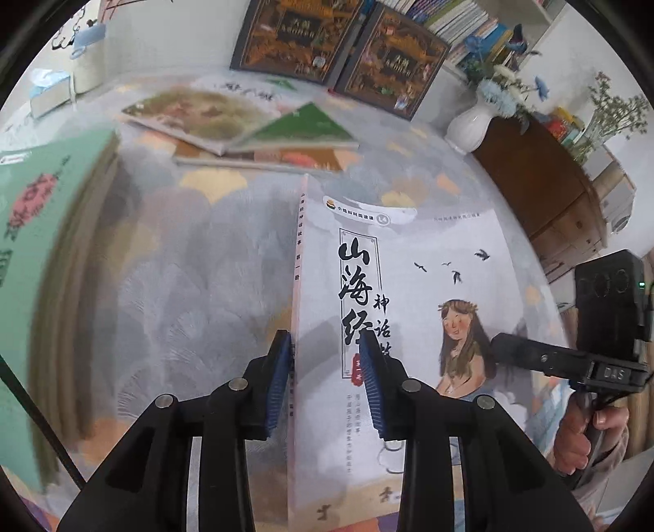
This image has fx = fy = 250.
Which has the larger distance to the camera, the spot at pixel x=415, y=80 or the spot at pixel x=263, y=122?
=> the spot at pixel x=415, y=80
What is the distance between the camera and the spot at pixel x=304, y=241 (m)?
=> 0.148 metres
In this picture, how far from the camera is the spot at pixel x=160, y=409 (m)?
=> 0.060 metres
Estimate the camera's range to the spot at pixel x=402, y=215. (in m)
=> 0.199 metres
